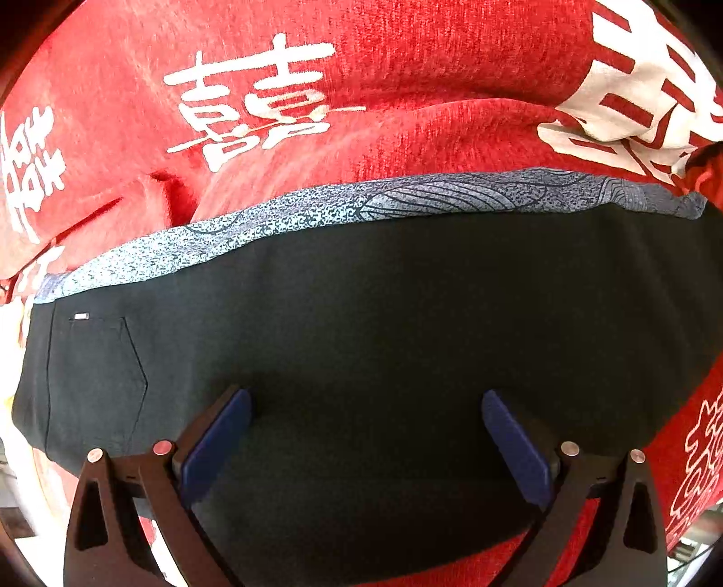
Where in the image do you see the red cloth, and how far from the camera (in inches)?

[407, 90], 7.0in

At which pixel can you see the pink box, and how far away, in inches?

not in view

